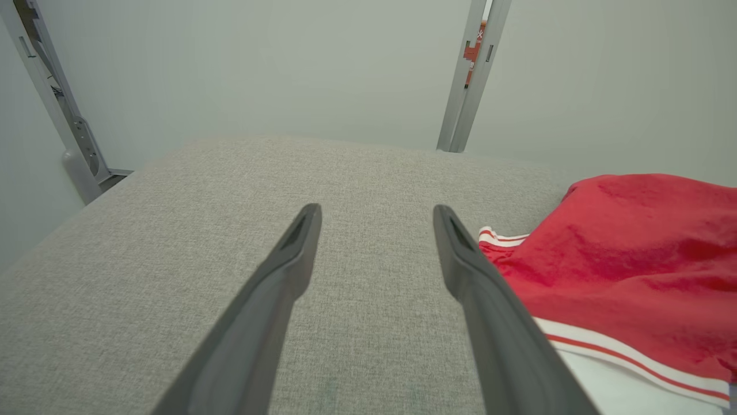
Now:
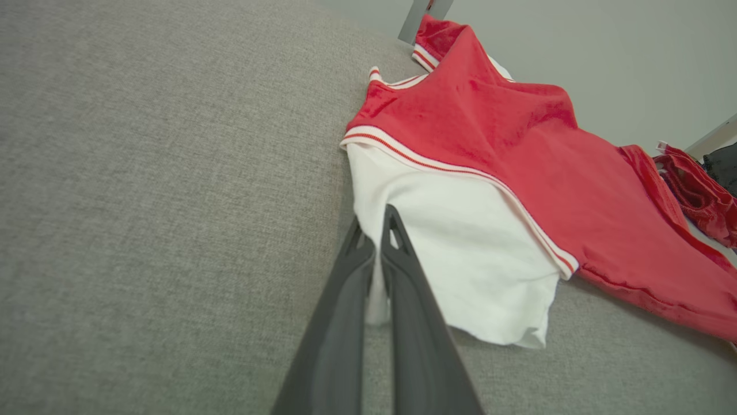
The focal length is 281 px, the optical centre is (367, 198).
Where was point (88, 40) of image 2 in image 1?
[243, 250]
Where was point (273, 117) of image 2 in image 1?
[377, 281]
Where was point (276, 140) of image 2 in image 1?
[385, 304]
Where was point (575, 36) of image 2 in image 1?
[610, 88]
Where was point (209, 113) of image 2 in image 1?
[334, 293]
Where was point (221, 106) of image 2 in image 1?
[341, 283]
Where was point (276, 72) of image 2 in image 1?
[368, 237]
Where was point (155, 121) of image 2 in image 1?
[302, 311]
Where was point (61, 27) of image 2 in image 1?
[223, 243]
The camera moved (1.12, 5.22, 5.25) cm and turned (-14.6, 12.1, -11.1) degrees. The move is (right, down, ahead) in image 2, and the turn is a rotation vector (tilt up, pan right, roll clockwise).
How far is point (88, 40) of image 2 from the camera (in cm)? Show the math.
Match in image 1: (243, 250)
Lens distortion: too large to triangulate
Depth by eye ~ 15.0 cm
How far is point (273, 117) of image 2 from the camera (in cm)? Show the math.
Match in image 1: (377, 281)
Lens distortion: small
Corrected for the turn = (377, 281) rotated by (14.6, -12.1, 11.1) degrees = (309, 203)
Parallax in y = 203 - 117 = 86 px
Pixels from centre = 203 - 198 = 5 px
Depth = (focal length * move down - pixels from centre * move ahead) / parallax = (281 * 5.22 - 5 * 5.25) / 86 = (1466.82 - 26.25) / 86 = 1440.57 / 86 = 16.8 cm
